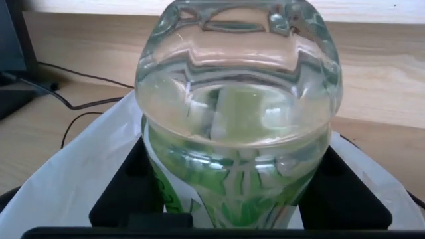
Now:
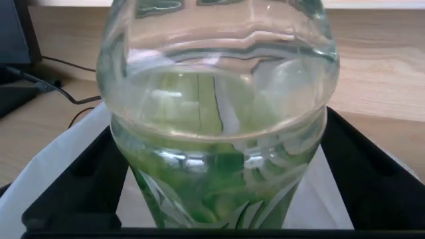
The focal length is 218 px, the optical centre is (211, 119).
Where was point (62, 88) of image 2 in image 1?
[58, 92]
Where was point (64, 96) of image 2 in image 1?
[60, 101]
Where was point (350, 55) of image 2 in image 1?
[347, 62]
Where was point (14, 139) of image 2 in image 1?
[12, 145]
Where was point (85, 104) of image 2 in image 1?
[81, 110]
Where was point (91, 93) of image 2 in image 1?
[87, 98]
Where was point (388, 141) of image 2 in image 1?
[383, 147]
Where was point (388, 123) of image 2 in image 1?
[383, 129]
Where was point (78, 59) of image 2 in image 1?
[74, 62]
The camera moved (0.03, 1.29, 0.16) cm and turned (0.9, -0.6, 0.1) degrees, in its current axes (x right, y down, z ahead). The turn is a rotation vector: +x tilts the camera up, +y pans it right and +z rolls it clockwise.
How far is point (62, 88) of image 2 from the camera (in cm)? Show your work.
Same point in image 1: (58, 92)
Lens distortion: small
Without the rotation = (58, 92) rotated by (-0.9, 0.6, -0.1) degrees = (62, 96)
Shift in y = 96 - 88 = 8 px, too small to triangulate
Depth ≈ 40.3 cm
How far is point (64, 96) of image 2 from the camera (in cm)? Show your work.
Same point in image 1: (60, 101)
Lens distortion: small
Without the rotation = (60, 101) rotated by (-0.9, 0.6, -0.1) degrees = (63, 105)
Shift in y = 105 - 96 = 9 px, too small to triangulate
Depth ≈ 38.2 cm
